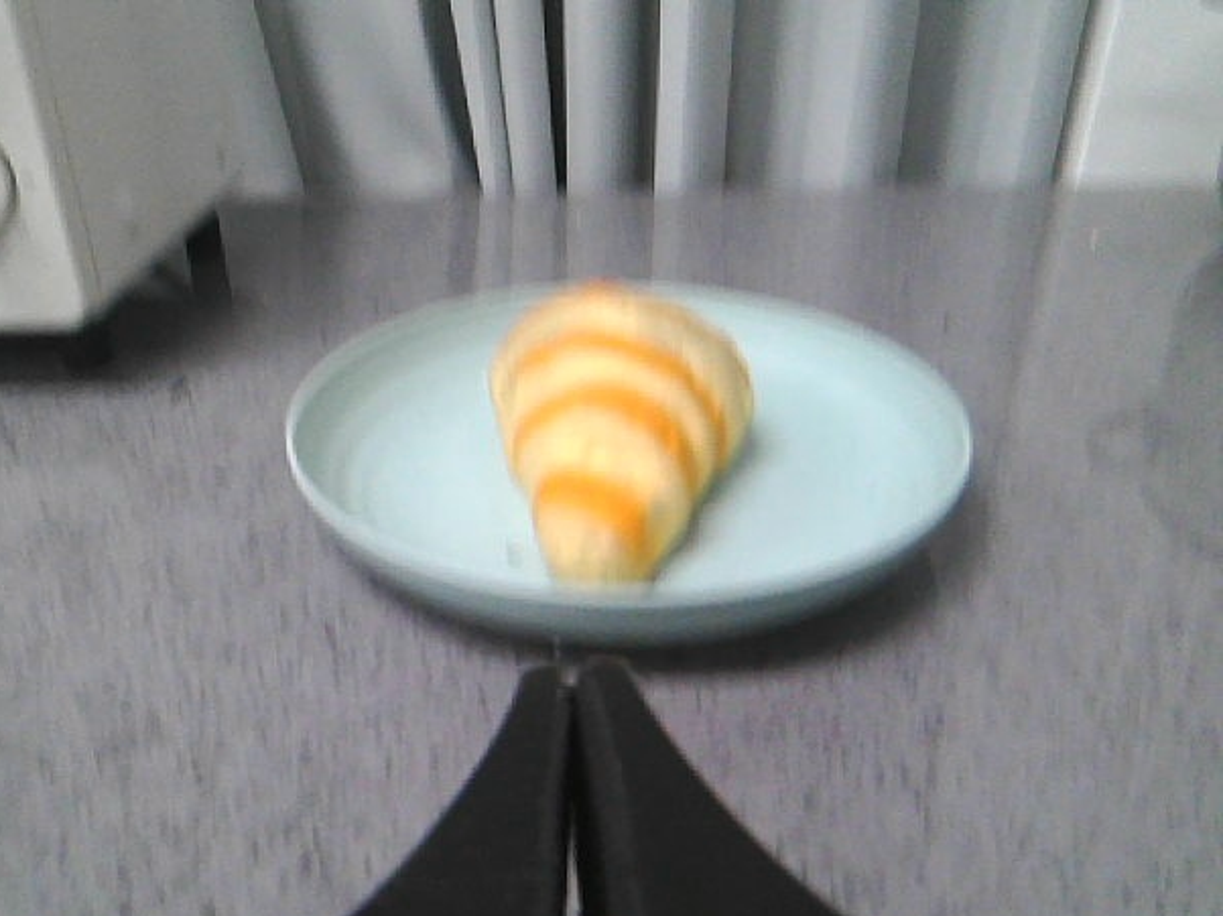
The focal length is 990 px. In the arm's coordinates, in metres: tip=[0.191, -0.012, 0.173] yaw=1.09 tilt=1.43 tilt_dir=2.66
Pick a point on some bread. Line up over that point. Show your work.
Bread: pixel (620, 395)
Where the gripper would land: below the image
Gap right in the image ≈ 0.012 m
Gap up in the image ≈ 0.167 m
Image right, in the arm's axes = (cos(yaw), sin(yaw)) = (cos(1.09), sin(1.09)) = (0.462, 0.887)
Image up, in the arm's axes = (-sin(yaw), cos(yaw)) = (-0.887, 0.462)
Move = gap right · image right + gap up · image up = 0.012 · (0.462, 0.887) + 0.167 · (-0.887, 0.462) = (-0.143, 0.088) m
Target = tip + move = (0.191, -0.012) + (-0.143, 0.088) = (0.048, 0.076) m
Length of the move = √((-0.143)² + 0.088²) = 0.168 m
Already lined up (within 0.02 m)? 0.168 ≥ 0.02, so no
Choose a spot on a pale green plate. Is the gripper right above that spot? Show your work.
Pale green plate: pixel (850, 468)
Where the gripper would land: below the image
Gap right in the image ≈ 0.086 m
Gap up in the image ≈ 0.189 m
Image right, in the arm's axes = (cos(yaw), sin(yaw)) = (cos(1.09), sin(1.09)) = (0.462, 0.887)
Image up, in the arm's axes = (-sin(yaw), cos(yaw)) = (-0.887, 0.462)
Move = gap right · image right + gap up · image up = 0.086 · (0.462, 0.887) + 0.189 · (-0.887, 0.462) = (-0.128, 0.164) m
Target = tip + move = (0.191, -0.012) + (-0.128, 0.164) = (0.063, 0.152) m
Length of the move = √((-0.128)² + 0.164²) = 0.208 m
Lined up (within 0.02 m)? 0.208 ≥ 0.02, so no
